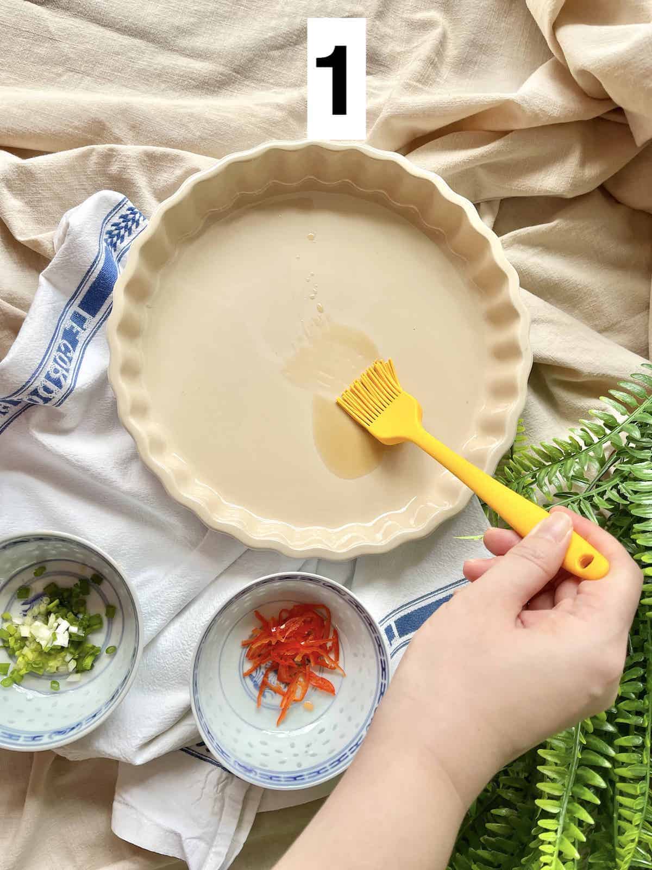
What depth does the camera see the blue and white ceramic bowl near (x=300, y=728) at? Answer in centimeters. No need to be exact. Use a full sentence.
Along the camera's viewing axis, the blue and white ceramic bowl near (x=300, y=728) is 64 cm out.
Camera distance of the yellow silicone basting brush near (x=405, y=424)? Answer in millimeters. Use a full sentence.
The z-distance from the camera to the yellow silicone basting brush near (x=405, y=424) is 613 mm.
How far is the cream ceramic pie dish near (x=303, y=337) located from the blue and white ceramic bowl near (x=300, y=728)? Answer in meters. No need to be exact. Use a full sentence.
The straight-line distance between the cream ceramic pie dish near (x=303, y=337) and the blue and white ceramic bowl near (x=300, y=728) is 0.25 m.
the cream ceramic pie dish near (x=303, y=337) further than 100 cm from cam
no
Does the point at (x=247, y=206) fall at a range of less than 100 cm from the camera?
yes
